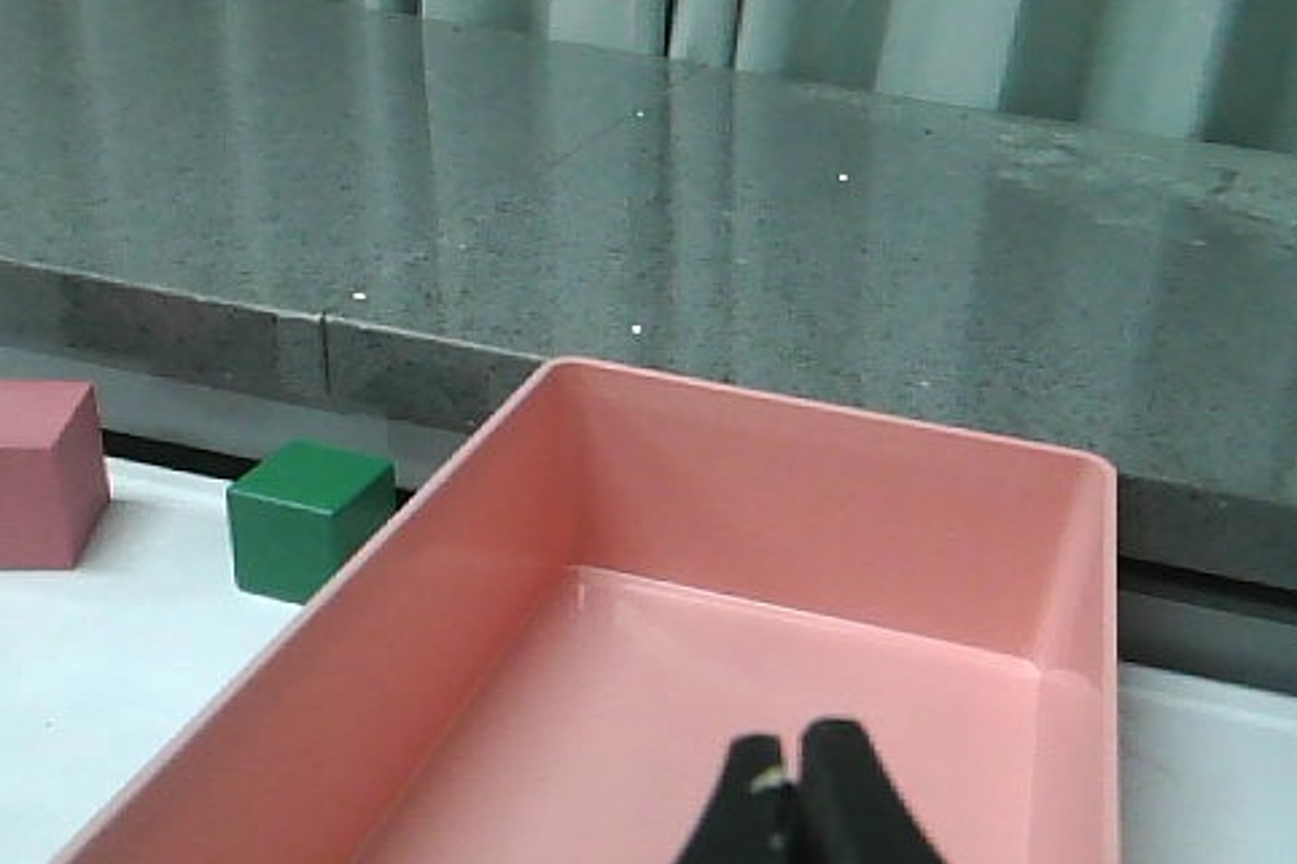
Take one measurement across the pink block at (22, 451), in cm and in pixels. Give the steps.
Actual size ≈ 8.4 cm
Opposite edges: (22, 380), (22, 566)
Size in pixels = 566 - 380 = 186 px
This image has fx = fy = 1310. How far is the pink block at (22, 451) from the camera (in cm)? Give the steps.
Depth = focal length · actual size / size in pixels = 1310 · 8.4 / 186 = 59.2 cm
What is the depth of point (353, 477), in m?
0.57
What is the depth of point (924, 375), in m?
0.60
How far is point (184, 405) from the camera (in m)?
0.63
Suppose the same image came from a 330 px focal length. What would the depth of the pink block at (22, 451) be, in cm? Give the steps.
Depth = focal length · actual size / size in pixels = 330 · 8.4 / 186 = 14.9 cm
